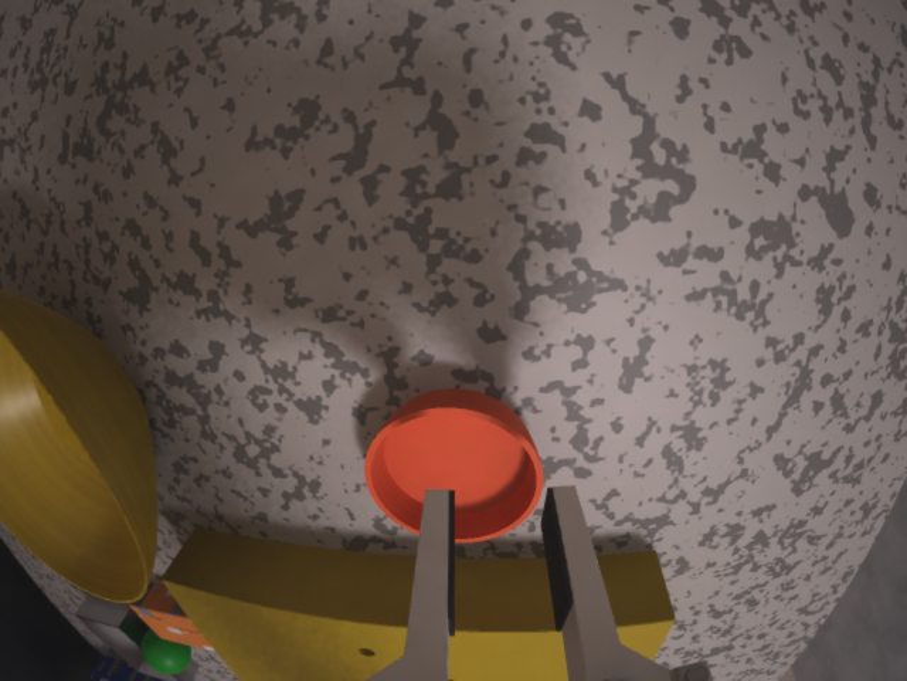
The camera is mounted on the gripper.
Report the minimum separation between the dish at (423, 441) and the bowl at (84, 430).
Roughly 8.0 centimetres
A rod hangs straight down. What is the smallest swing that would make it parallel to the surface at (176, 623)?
Roughly 89°
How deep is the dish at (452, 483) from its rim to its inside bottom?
Roughly 1.2 centimetres
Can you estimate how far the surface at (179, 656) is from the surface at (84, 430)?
Roughly 25.5 centimetres
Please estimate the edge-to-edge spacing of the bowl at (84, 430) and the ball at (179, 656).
Roughly 12.6 centimetres
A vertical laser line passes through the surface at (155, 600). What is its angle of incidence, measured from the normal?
Roughly 90°
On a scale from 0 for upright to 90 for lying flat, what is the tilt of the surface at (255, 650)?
Roughly 90°
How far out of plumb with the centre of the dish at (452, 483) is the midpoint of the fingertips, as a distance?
Roughly 2.2 centimetres
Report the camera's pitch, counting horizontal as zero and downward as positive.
Roughly 66°
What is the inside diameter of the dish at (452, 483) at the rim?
Roughly 5.4 centimetres
